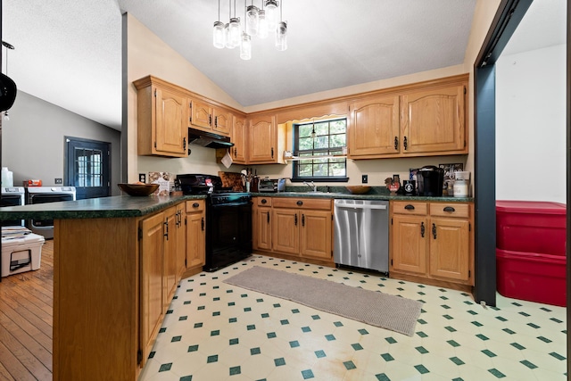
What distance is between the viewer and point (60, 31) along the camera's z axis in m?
3.13

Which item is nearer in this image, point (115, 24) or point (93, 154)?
point (115, 24)

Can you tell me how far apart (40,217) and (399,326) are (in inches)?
86.9

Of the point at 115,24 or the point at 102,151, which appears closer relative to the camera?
the point at 115,24

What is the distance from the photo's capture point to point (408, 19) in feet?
8.28

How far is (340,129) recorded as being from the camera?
396cm

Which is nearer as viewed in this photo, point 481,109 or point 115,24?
point 481,109

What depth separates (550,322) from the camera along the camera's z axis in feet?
6.23

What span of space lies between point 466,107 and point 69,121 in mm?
7297

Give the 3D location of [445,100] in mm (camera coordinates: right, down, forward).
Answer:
(1768, -995, 2828)

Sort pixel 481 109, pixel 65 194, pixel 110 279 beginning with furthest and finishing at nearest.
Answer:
1. pixel 65 194
2. pixel 481 109
3. pixel 110 279

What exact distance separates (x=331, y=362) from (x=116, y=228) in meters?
1.38

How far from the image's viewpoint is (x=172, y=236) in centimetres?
232

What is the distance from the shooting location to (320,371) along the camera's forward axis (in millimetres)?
1418

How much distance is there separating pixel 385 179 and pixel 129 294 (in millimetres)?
3086

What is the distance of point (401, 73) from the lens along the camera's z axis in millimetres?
3232

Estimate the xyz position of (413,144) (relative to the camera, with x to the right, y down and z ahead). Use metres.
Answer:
(1.50, -0.53, 3.00)

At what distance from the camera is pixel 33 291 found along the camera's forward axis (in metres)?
2.48

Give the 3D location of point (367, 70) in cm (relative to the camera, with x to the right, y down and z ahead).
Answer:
(105, -153, 329)

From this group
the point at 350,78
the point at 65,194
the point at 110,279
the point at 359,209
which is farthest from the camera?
the point at 65,194

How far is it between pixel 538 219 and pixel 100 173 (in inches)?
309

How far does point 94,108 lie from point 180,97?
3517 mm

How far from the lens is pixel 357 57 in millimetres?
3117
